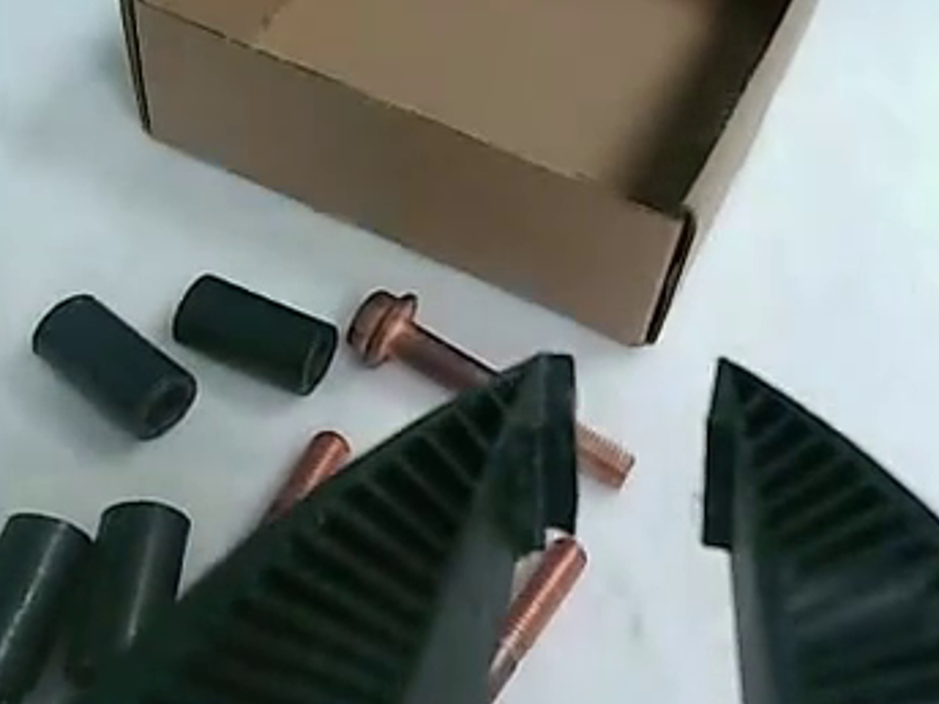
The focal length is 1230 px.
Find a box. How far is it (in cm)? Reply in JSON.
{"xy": [402, 173], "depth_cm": 30.1}
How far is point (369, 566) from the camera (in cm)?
9.9
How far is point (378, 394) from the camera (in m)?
0.295
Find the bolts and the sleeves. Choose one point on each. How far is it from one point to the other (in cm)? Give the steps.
Bolts: at (429, 345), depth ≈ 29.6 cm
Sleeves: at (113, 367), depth ≈ 27.0 cm
Gap in the image plane ≈ 6.4 cm
Depth gap = 29.6 − 27.0 = 2.6 cm
Total distance = √(gap in the image plane² + depth gap²) = √(6.4² + 2.6²) = 6.9 cm
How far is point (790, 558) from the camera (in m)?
0.100
